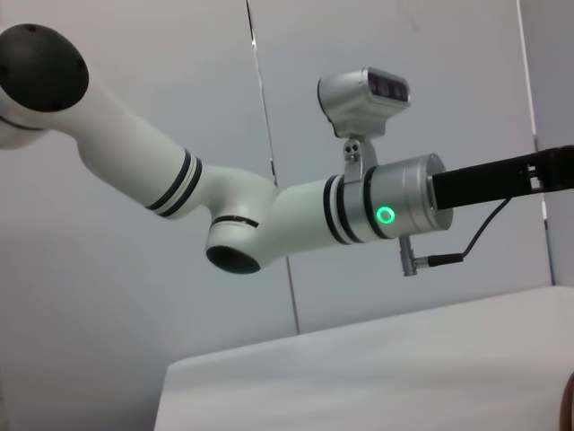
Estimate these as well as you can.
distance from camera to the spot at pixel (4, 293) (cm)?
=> That's 80.0 cm.
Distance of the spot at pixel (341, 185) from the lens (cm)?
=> That's 46.5 cm.
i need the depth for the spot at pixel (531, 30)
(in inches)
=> The camera is 33.0 in from the spot at pixel (531, 30).
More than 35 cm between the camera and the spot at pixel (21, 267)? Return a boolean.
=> True
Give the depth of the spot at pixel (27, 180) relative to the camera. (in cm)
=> The camera is 79.3 cm from the spot at pixel (27, 180).
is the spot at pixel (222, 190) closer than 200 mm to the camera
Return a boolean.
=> False
